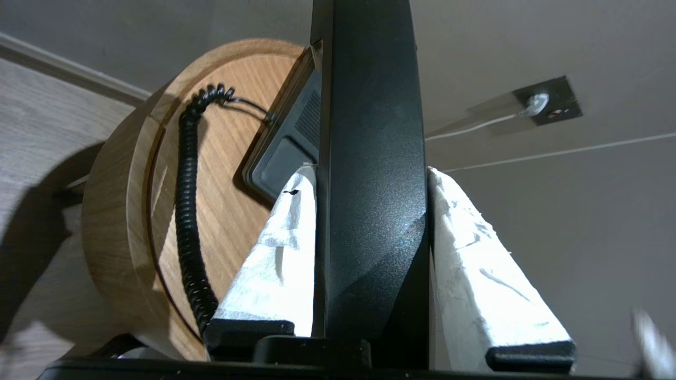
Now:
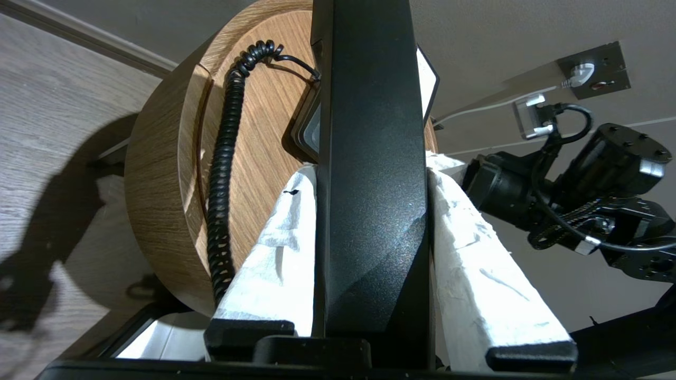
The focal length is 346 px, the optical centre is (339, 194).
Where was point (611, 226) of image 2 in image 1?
moved
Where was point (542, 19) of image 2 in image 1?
[494, 56]
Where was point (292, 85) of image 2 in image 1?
[248, 127]
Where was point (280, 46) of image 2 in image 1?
[230, 90]
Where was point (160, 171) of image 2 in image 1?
[112, 218]
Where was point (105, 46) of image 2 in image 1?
[74, 76]
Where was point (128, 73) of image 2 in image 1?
[98, 102]
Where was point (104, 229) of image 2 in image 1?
[70, 260]
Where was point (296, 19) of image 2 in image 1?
[252, 64]
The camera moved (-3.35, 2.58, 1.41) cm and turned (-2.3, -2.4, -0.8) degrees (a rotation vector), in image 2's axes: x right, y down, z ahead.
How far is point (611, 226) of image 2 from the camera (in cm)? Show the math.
Same point in image 1: it moved, so can't triangulate
Estimated depth ≈ 31.5 cm
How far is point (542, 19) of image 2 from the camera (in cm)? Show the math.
Same point in image 1: (494, 56)
Lens distortion: small
Without the rotation = (494, 56) rotated by (2.3, 2.4, 0.8) degrees = (517, 39)
Disparity in x = 517 − 542 = -25 px
Pixels from centre = 517 − 339 = 178 px
Depth = (focal length × move right − pixels from centre × move ahead) ÷ disparity = (346 × (-3.35) − 178 × 1.41) ÷ (-25) = (-1159.1 − 250.98) ÷ (-25) = -1410.08 ÷ (-25) = 56.4 cm
